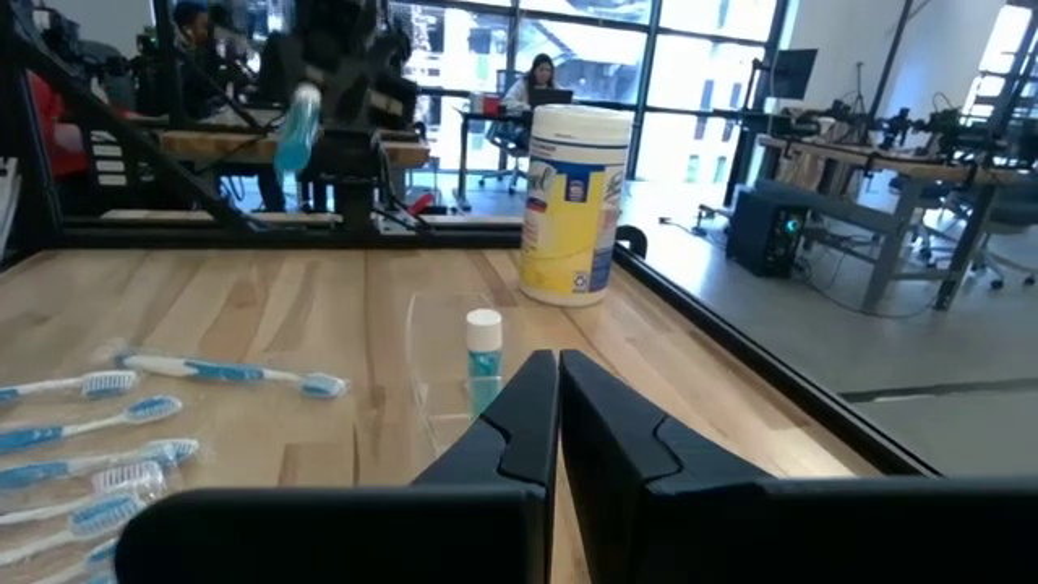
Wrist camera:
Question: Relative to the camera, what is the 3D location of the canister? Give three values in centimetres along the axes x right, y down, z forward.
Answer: (5.8, -6.1, 55.4)

